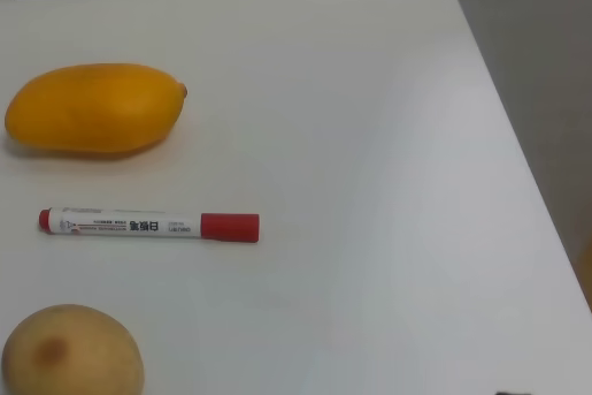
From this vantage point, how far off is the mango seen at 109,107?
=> 45.4 cm
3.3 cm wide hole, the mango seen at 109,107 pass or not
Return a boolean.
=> false
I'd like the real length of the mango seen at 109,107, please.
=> 11.3 cm
